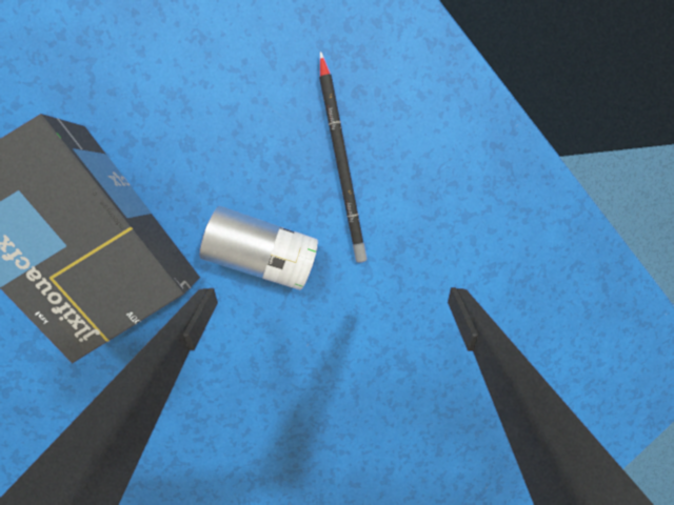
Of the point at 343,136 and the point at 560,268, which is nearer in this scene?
the point at 343,136

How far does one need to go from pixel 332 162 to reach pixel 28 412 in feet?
0.848

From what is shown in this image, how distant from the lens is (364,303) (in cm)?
22.9

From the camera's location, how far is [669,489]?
1.593m

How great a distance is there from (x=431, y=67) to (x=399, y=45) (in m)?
0.024

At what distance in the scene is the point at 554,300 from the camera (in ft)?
0.819

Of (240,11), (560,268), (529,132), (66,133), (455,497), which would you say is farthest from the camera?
(455,497)

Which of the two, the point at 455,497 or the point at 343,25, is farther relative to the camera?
the point at 455,497

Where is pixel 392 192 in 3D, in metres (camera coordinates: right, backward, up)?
(0.037, -0.216, 0.040)

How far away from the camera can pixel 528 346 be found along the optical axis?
255 millimetres

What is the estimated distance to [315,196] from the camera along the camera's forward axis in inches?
8.26

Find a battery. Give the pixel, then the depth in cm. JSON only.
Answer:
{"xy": [258, 247], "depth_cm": 17.9}

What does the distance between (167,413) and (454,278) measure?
0.736ft

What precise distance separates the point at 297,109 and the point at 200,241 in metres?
0.102

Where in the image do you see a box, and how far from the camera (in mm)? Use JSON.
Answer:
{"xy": [79, 239], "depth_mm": 164}

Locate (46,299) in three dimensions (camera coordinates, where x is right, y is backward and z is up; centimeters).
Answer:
(-15.0, -16.8, -2.4)

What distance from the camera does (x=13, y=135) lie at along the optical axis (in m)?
0.151

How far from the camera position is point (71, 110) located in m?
0.182

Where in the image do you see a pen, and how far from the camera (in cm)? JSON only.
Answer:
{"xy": [341, 160], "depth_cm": 20.0}

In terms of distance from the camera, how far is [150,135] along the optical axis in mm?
190
